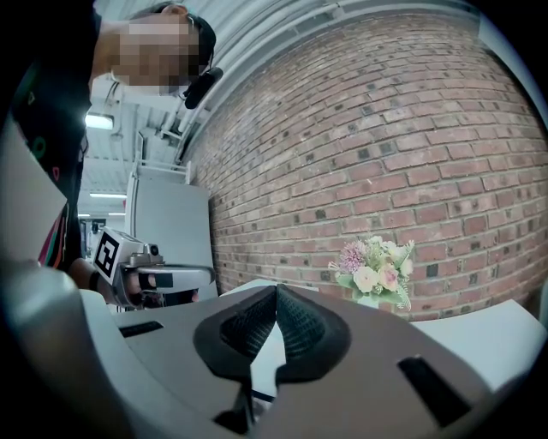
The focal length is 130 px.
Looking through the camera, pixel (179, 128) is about 124.4 centimeters away.
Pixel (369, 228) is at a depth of 37.6 centimeters.
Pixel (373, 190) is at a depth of 36.5 centimeters.
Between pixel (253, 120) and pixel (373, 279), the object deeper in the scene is pixel (253, 120).
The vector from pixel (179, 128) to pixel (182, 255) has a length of 165.0 centimeters.
